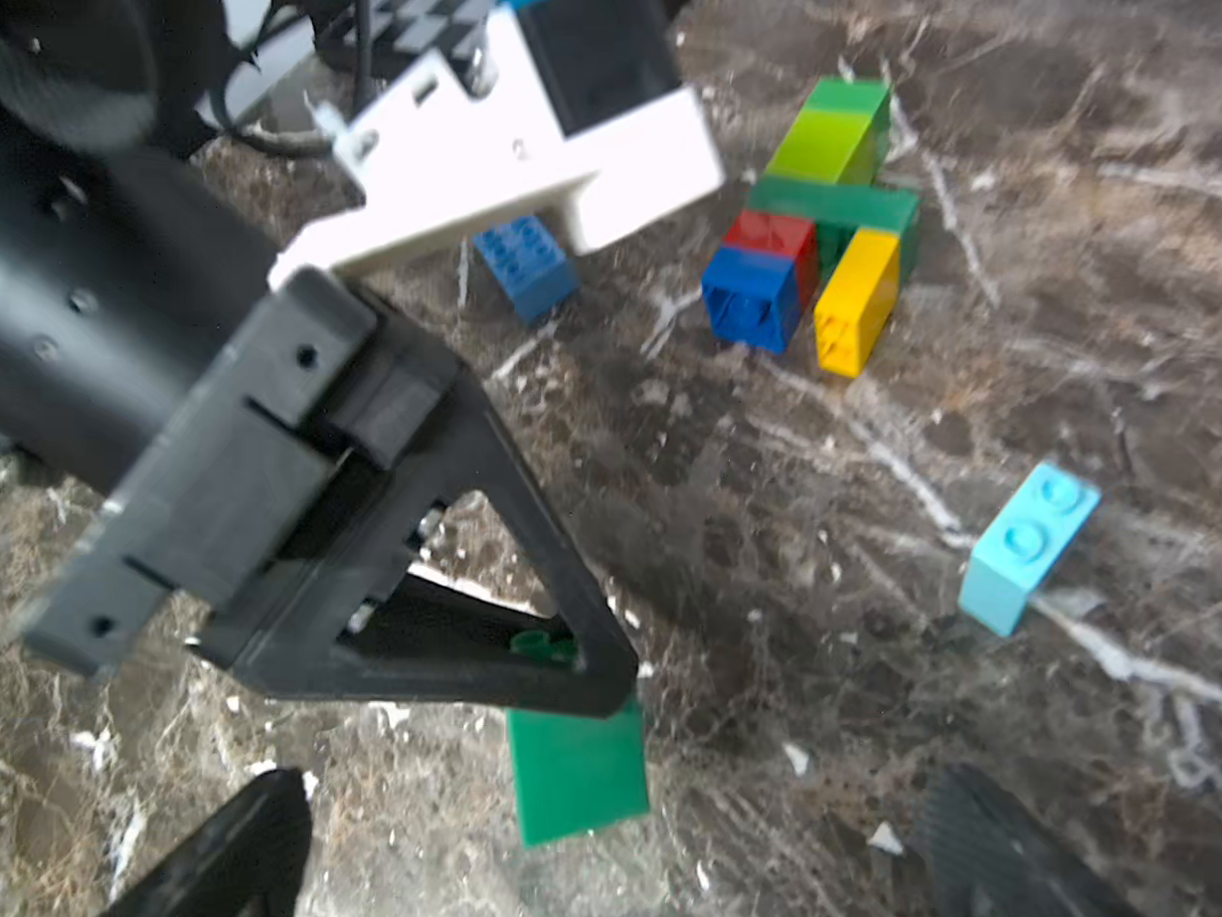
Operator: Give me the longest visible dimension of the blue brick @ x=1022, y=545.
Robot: 4.6 centimetres
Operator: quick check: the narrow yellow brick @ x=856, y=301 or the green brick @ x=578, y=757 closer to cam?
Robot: the green brick
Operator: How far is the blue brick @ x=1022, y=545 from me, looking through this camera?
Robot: 16.9 centimetres
